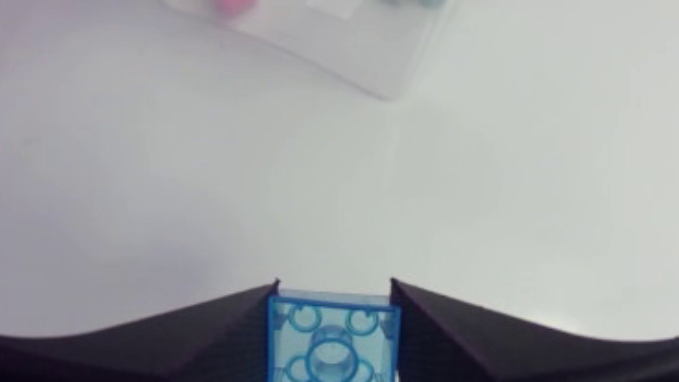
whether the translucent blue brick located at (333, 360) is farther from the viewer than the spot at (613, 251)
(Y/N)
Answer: N.
